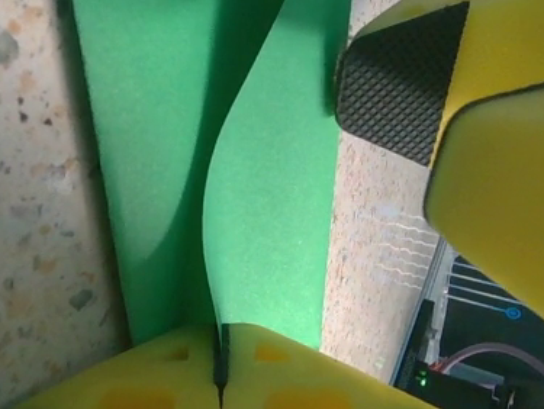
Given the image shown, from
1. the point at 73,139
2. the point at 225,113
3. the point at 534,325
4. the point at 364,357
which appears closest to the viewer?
the point at 73,139

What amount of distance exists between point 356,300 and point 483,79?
163 mm

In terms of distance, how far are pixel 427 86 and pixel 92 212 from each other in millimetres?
60

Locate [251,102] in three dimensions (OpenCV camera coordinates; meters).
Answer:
(-0.003, -0.017, 0.091)

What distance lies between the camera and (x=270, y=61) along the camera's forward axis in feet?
0.303

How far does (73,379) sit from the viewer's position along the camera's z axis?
7.1 centimetres

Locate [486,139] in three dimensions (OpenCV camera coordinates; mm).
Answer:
(22, -7, 60)

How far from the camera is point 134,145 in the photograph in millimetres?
73

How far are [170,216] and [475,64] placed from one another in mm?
57

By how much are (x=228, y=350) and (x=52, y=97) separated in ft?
0.137

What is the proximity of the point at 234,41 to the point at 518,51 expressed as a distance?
49mm

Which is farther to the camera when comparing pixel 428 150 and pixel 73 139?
pixel 428 150

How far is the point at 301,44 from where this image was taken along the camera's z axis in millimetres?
97

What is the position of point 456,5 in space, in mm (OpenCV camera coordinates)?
(30, -32, 91)

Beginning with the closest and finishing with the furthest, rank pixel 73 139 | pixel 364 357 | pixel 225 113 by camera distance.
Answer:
pixel 73 139, pixel 225 113, pixel 364 357

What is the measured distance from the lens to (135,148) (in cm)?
7.3

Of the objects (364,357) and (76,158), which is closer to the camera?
(76,158)

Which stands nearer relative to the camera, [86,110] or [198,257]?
[86,110]

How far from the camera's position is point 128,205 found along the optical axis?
7.5 centimetres

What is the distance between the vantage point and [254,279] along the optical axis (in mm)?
102

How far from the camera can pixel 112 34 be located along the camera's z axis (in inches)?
2.52

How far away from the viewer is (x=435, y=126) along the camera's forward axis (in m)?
0.101

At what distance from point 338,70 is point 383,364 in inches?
12.44
